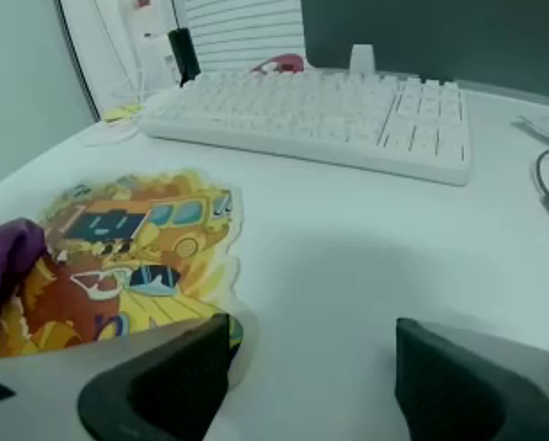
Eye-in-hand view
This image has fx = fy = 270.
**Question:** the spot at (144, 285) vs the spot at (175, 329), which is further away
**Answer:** The spot at (144, 285)

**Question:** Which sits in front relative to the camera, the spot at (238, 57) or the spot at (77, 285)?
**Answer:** The spot at (77, 285)

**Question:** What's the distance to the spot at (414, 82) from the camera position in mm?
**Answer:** Approximately 228 millimeters

